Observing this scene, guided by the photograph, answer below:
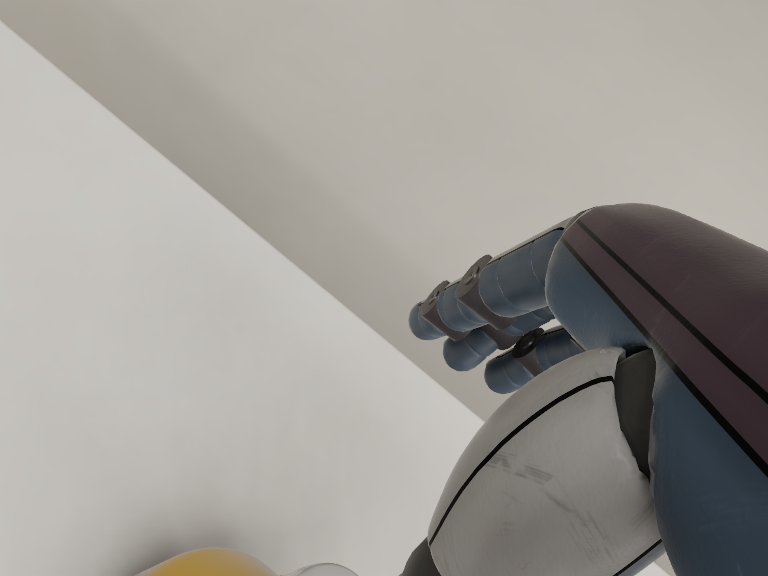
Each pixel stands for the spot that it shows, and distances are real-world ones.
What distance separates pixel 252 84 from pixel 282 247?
0.193 m

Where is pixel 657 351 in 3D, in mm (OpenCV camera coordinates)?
(31, 7, 73)

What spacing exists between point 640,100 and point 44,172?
41.7cm

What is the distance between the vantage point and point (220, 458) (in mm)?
346

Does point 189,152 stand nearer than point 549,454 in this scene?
No

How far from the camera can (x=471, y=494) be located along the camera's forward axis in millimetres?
81

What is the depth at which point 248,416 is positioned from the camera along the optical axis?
0.367m

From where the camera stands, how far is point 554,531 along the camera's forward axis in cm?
7.4

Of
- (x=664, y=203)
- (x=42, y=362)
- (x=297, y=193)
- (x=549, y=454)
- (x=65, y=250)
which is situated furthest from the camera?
(x=297, y=193)

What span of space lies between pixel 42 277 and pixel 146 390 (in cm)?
8.0

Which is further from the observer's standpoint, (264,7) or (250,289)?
(264,7)

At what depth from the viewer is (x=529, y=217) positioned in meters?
0.591

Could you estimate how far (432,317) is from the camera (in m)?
0.168

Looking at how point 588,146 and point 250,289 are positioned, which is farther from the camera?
point 588,146

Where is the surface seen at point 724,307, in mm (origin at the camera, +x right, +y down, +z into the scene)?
(36, 2, 68)

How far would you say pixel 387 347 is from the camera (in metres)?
0.455

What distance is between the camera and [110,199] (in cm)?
37.9

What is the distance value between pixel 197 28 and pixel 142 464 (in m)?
0.422

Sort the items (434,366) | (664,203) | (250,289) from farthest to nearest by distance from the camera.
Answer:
(434,366), (664,203), (250,289)

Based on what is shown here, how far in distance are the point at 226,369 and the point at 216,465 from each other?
56 millimetres

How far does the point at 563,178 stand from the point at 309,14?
10.14 inches

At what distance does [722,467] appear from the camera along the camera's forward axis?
57 millimetres

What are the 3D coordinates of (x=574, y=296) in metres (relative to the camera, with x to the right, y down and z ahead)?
(0.029, 0.001, 0.097)
